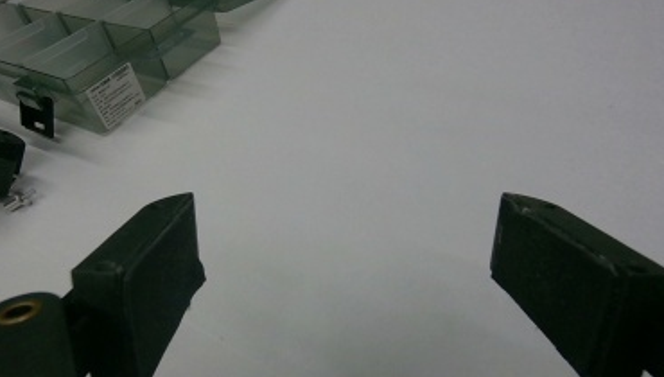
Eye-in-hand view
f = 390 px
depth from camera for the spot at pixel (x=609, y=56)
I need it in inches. Maybe 10.4 in.
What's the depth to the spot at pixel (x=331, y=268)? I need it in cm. Roughly 16.8 cm from the viewpoint.
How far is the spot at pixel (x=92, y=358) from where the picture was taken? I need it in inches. Close to 2.5 in.
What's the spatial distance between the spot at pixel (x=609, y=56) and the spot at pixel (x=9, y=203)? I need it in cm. Somewhere around 37.4 cm.
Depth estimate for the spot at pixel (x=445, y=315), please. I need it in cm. Close to 15.2 cm.
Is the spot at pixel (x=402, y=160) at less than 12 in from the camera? Yes
